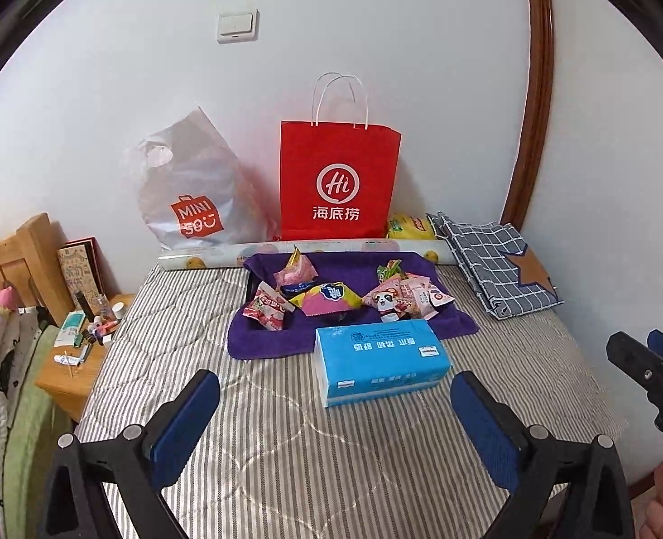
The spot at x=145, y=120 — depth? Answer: 48.7 centimeters
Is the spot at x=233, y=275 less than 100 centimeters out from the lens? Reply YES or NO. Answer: YES
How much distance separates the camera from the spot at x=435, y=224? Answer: 68.1 centimeters
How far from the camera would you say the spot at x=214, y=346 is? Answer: 37.5 centimeters
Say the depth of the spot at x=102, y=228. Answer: 59.9 centimeters
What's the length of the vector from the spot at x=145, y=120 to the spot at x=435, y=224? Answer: 77.9 centimeters
